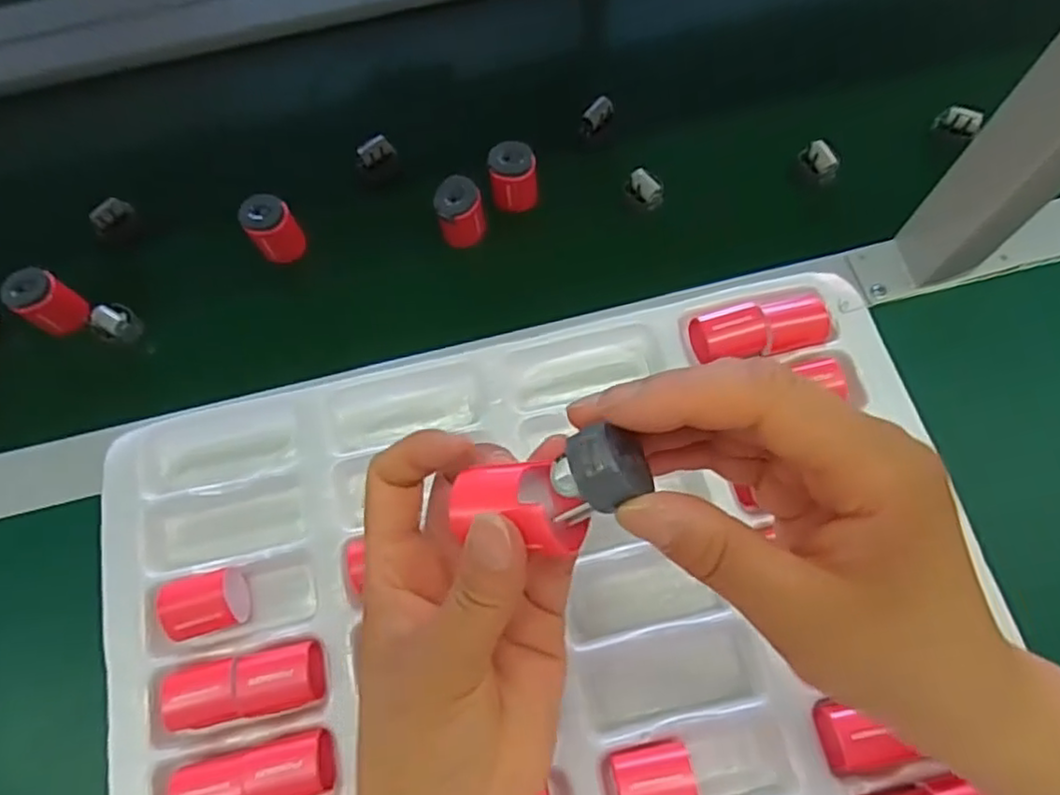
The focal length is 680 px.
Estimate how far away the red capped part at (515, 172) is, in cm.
46.0
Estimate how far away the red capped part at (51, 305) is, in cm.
44.2
